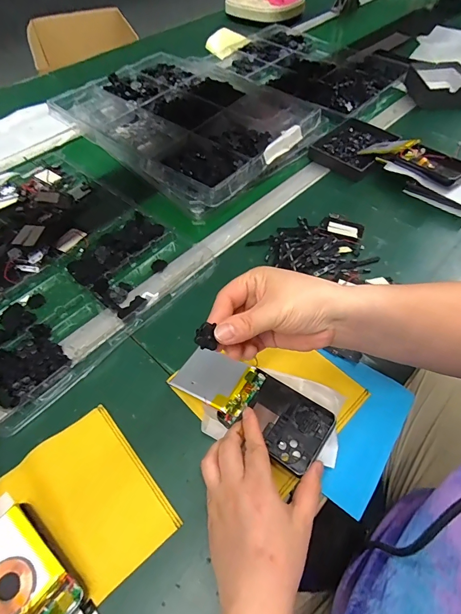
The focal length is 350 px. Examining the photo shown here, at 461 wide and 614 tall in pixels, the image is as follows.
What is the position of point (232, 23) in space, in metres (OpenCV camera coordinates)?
(0.005, -0.884, 1.096)

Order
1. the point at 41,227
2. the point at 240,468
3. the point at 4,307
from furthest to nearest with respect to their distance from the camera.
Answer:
the point at 41,227, the point at 4,307, the point at 240,468

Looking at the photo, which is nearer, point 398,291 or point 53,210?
point 398,291

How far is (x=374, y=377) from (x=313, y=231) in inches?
9.18

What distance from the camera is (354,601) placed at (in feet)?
0.971

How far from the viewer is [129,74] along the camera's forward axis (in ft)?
2.464

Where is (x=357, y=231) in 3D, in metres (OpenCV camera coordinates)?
(0.190, -0.114, 0.526)

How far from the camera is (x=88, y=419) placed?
38.6cm

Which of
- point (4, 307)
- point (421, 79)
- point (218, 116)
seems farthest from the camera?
point (421, 79)

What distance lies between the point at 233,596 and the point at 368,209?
53.4cm

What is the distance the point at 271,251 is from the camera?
51.0 centimetres

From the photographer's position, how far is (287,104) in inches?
27.37

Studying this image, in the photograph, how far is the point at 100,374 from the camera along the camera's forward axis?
415mm

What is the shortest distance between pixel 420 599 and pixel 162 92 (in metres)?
0.841

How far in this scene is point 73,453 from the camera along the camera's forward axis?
0.366 metres

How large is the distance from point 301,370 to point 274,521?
6.39 inches

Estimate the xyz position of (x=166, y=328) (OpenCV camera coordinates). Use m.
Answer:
(-0.082, 0.027, 0.445)

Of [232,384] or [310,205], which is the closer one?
[232,384]

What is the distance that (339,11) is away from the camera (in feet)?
3.658

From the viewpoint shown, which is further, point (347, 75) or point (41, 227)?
point (347, 75)

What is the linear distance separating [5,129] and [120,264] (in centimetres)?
52.2

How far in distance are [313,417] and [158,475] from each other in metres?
0.168

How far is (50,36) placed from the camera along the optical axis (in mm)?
1581
